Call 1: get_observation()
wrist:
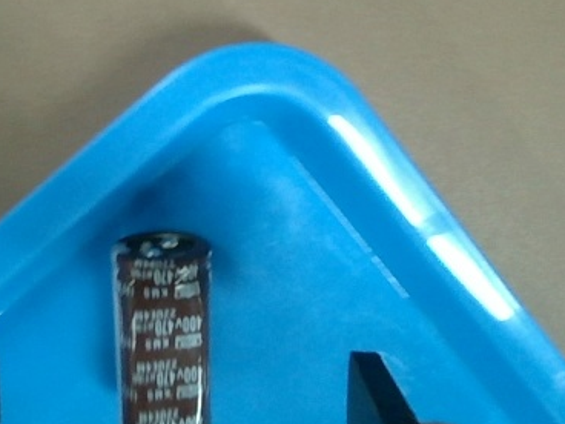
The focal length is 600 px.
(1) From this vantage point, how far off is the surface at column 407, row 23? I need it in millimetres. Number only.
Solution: 191
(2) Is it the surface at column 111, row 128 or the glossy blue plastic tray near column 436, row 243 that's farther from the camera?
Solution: glossy blue plastic tray near column 436, row 243
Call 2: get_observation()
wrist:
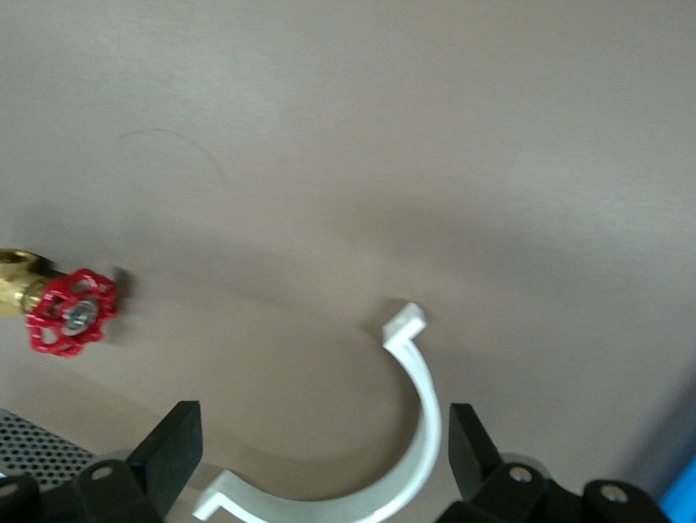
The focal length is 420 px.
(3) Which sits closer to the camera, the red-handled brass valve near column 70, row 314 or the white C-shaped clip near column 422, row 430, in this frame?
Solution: red-handled brass valve
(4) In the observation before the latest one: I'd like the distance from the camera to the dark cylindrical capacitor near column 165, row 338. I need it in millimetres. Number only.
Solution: 171
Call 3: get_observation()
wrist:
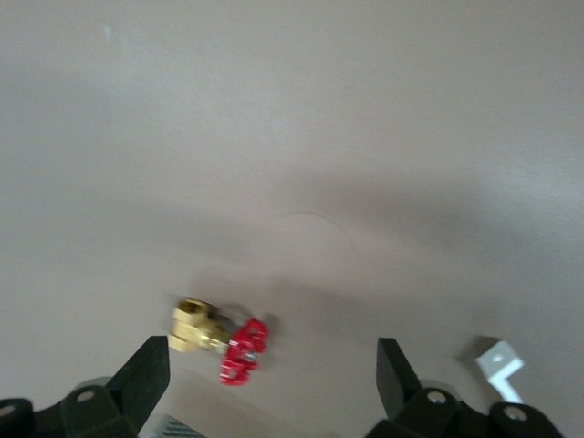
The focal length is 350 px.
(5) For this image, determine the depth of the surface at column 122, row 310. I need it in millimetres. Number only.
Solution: 298
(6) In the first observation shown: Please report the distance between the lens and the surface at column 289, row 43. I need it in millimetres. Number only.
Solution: 185
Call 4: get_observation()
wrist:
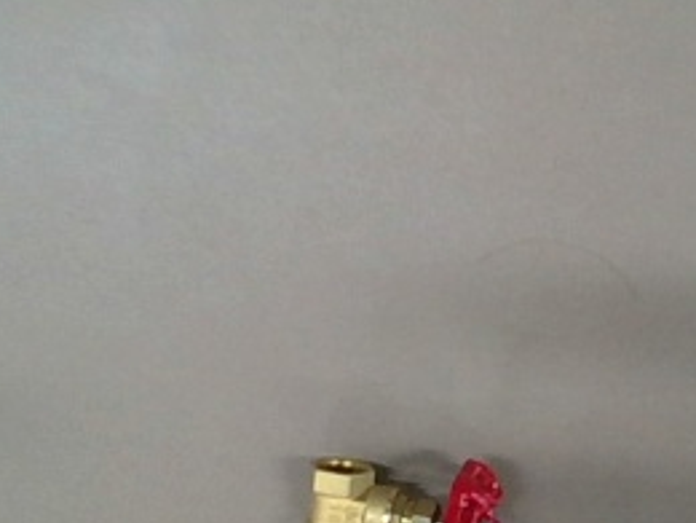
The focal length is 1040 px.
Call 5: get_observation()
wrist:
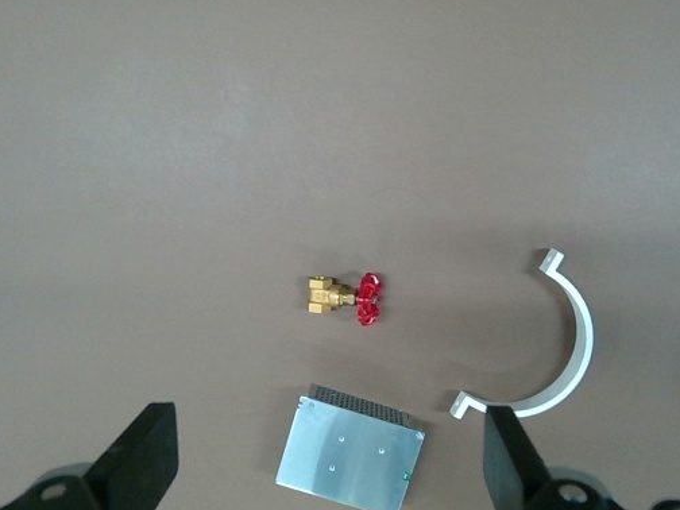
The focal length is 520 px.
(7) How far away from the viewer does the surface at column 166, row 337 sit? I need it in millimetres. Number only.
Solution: 569
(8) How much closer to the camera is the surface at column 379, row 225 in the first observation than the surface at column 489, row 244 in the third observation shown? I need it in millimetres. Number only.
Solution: 70
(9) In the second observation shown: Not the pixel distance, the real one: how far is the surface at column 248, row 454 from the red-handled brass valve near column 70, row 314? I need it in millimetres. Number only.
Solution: 146
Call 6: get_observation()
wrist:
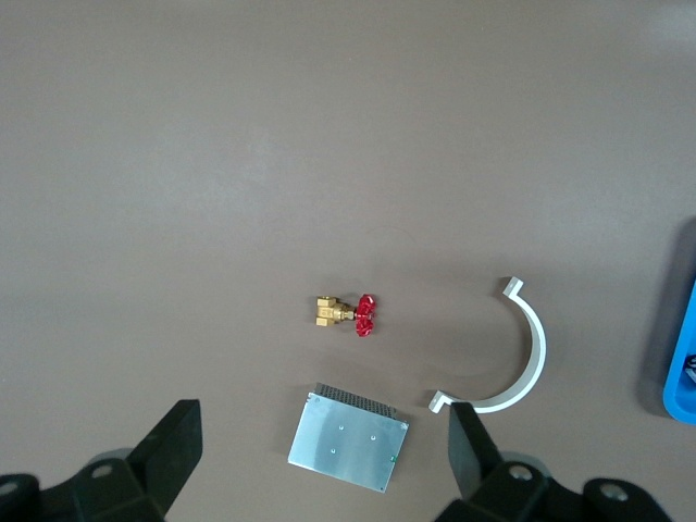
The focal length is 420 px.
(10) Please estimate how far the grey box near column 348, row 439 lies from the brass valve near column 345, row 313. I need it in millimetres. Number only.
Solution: 157
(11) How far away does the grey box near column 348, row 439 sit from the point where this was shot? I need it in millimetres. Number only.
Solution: 524
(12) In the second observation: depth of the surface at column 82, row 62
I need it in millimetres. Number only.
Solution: 228
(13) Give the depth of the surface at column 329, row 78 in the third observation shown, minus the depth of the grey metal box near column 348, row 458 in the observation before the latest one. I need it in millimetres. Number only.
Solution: -284
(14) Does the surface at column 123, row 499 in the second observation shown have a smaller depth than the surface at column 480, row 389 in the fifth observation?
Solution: Yes
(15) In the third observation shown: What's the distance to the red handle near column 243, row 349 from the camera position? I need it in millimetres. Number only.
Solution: 246
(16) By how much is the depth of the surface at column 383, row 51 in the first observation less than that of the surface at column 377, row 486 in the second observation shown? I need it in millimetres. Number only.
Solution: 96
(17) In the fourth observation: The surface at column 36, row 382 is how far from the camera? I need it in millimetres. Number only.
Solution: 427
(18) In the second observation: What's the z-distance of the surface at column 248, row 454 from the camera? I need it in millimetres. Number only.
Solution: 290
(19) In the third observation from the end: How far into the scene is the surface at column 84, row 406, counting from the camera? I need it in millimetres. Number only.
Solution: 426
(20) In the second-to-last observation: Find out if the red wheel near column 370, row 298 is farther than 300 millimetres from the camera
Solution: Yes
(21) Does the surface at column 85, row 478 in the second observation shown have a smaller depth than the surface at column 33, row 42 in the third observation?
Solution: Yes
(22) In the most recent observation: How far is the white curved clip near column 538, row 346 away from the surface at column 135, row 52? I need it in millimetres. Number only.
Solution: 625
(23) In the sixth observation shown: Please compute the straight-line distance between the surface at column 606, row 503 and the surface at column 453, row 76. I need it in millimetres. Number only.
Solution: 515
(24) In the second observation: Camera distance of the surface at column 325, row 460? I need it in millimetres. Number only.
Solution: 290
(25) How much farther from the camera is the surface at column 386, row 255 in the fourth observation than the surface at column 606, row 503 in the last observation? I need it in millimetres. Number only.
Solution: 320
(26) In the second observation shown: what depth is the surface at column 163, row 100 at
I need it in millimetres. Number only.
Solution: 233
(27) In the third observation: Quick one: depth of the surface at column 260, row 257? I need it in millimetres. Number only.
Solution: 277
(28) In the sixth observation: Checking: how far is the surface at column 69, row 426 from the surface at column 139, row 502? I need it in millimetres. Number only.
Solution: 621
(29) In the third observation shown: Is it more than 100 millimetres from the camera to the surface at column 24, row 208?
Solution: Yes
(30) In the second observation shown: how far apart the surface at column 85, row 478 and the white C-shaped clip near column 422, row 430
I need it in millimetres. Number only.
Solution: 206
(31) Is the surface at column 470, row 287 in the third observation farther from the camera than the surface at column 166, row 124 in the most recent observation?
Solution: No
